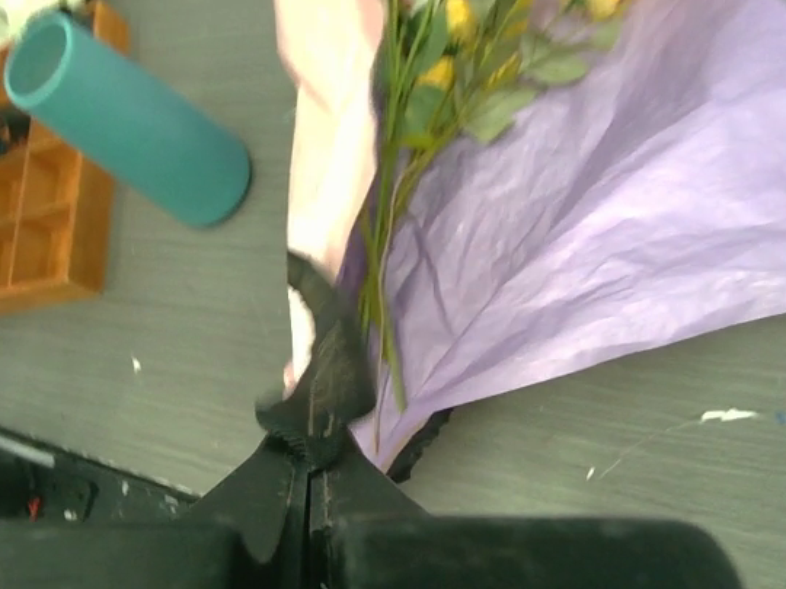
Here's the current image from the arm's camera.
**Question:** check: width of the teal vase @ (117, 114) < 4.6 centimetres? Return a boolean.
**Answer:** false

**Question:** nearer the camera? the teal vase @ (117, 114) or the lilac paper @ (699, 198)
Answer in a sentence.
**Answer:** Looking at the teal vase @ (117, 114) and the lilac paper @ (699, 198), the camera sits closer to the lilac paper.

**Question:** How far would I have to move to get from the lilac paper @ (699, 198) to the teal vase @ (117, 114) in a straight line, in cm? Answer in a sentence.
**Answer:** The real-world distance between the lilac paper @ (699, 198) and the teal vase @ (117, 114) is approximately 39.3 centimetres.

